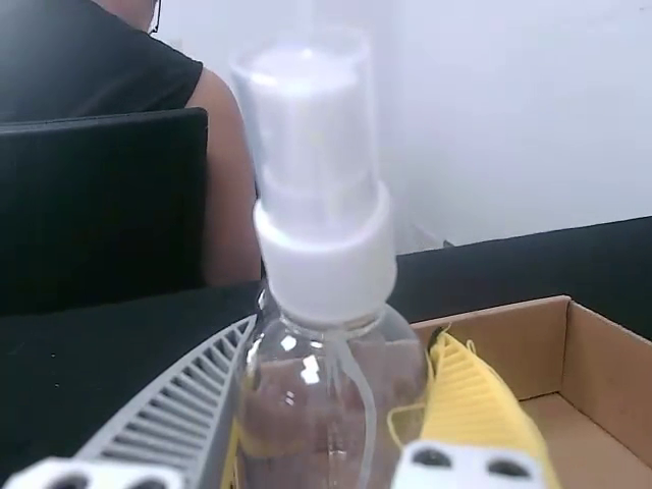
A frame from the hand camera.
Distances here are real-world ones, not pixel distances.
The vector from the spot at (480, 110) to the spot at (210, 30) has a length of 48 in.
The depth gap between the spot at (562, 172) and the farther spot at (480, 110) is 10 in.
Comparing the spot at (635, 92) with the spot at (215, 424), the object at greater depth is the spot at (635, 92).
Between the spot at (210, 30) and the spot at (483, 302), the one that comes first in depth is the spot at (483, 302).
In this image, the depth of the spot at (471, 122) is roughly 53 in.
